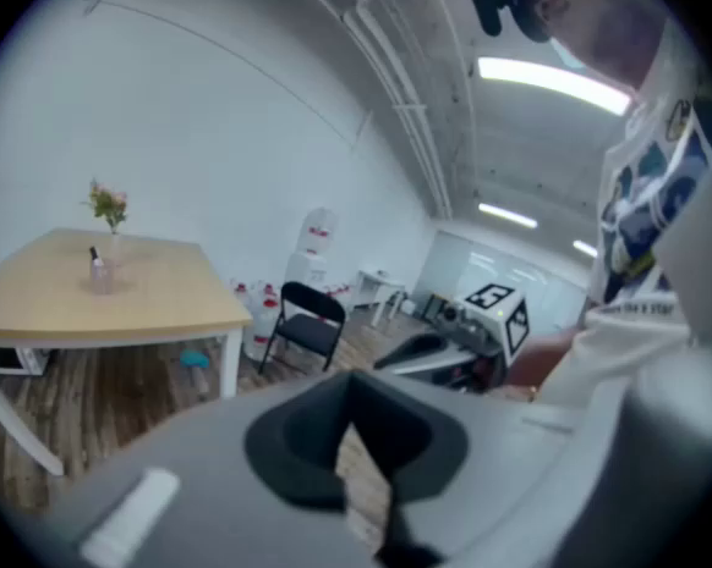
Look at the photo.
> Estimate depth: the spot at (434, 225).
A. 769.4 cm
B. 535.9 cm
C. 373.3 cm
B
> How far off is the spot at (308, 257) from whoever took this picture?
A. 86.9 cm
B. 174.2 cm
B
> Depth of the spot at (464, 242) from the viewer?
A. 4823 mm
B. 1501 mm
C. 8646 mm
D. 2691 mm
A
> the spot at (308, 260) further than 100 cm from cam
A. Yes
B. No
A
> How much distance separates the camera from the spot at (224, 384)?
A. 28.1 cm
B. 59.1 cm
B
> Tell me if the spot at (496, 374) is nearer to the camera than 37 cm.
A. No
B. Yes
B
